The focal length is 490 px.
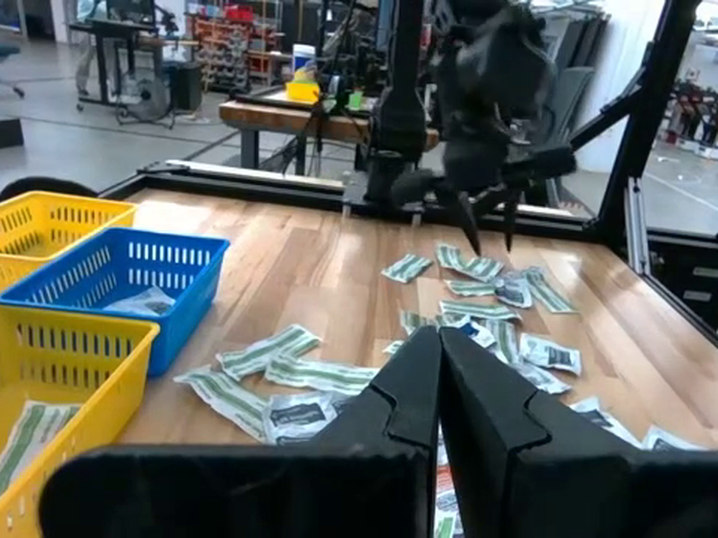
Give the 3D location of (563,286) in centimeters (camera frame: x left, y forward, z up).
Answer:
(-25.2, 58.0, -2.1)

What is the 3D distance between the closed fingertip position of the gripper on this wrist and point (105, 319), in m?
0.280

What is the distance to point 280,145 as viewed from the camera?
8.574ft

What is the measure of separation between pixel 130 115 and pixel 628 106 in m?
4.822

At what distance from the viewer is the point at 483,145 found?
1.427ft

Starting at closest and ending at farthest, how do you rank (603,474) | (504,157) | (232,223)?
(603,474) < (504,157) < (232,223)

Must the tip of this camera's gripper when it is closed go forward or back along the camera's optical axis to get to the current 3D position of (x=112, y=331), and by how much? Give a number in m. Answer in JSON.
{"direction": "forward", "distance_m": 0.215}

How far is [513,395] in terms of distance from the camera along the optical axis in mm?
71

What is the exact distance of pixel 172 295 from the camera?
18.42 inches

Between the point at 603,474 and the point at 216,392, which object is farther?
the point at 216,392

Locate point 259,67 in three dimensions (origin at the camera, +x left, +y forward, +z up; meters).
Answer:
(0.906, 4.542, 1.853)

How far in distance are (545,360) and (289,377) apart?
0.225 meters

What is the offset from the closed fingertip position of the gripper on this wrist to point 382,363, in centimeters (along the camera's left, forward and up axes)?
(-0.2, 29.6, -5.9)

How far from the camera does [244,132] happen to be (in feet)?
5.738

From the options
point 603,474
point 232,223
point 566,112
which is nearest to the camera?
point 603,474

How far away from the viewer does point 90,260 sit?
16.91 inches

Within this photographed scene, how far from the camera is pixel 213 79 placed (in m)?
4.635

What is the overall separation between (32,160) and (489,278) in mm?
3670

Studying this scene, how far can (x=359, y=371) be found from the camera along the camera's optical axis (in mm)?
387

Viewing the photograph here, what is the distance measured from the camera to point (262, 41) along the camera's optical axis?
4.428m

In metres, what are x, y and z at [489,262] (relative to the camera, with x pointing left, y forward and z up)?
(-0.171, 0.622, 0.009)

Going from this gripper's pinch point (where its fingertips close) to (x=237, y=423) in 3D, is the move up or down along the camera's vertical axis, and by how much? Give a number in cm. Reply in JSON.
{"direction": "down", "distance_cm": 8.2}

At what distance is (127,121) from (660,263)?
189.75 inches

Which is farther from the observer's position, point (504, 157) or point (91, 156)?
point (91, 156)

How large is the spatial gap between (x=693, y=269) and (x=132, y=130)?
14.865 feet

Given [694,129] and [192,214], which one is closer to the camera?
[192,214]

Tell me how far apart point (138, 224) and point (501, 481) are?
643mm
